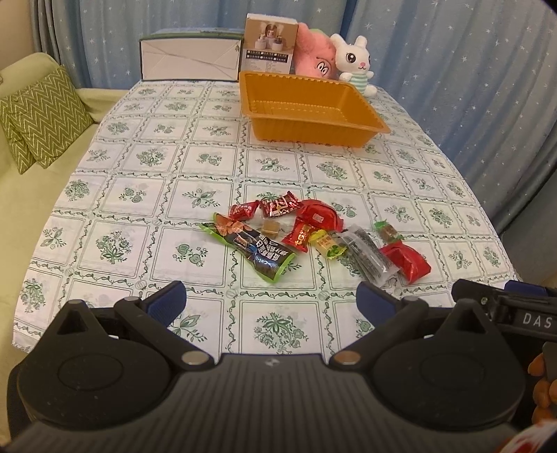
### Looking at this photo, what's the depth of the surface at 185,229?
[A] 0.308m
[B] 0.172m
A

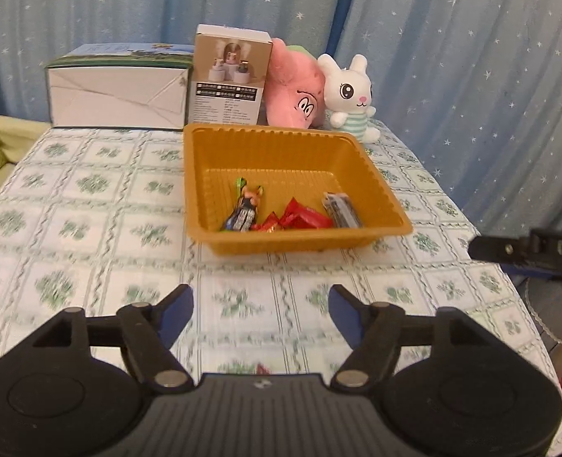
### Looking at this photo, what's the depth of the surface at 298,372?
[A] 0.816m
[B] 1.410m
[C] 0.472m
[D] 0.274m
D

